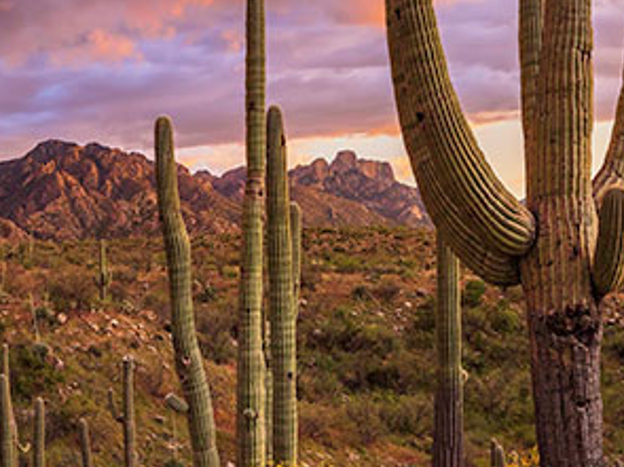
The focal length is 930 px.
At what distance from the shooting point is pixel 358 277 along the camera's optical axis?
26.0 meters

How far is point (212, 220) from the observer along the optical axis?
2744 inches

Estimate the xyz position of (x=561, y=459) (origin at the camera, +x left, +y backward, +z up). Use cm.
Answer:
(-162, -694, -155)

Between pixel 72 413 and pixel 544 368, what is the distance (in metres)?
8.58

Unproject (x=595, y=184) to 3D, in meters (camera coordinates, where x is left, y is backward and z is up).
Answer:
(-1.91, -7.27, 0.34)

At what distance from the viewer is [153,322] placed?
18519 mm

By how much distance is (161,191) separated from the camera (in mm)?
8180

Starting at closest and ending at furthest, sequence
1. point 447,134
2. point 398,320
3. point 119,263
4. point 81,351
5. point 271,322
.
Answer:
point 447,134
point 271,322
point 81,351
point 398,320
point 119,263

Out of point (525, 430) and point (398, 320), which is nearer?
point (525, 430)

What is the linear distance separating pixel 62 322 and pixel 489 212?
39.0 feet

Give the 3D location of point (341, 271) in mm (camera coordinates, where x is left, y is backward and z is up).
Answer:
(-668, -27007, -1073)

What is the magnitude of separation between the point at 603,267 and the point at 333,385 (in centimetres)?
1107

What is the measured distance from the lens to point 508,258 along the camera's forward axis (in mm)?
6840

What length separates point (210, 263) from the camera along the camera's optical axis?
2671cm

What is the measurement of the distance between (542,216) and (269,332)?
2347mm

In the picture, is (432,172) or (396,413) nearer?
(432,172)

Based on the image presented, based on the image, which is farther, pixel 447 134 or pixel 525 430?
pixel 525 430

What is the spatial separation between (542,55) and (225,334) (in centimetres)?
1247

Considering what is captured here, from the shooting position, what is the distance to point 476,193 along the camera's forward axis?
6651mm

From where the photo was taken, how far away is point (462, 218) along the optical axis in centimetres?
675

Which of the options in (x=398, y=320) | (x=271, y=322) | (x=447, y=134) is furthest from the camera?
(x=398, y=320)

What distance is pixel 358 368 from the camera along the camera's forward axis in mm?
18632

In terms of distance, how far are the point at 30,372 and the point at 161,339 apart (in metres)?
3.84
